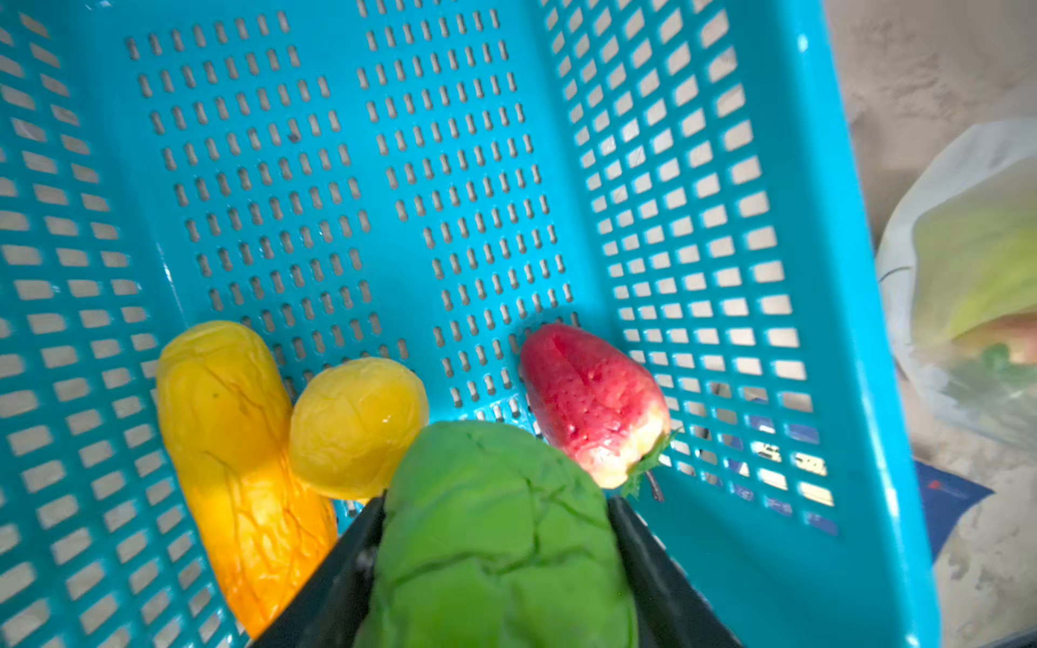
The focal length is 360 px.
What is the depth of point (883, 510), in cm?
10.9
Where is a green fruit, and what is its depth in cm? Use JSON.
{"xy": [498, 568], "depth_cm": 6.6}
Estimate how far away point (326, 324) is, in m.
0.17
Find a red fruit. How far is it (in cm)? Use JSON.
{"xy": [596, 397], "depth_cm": 15.8}
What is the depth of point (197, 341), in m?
0.14
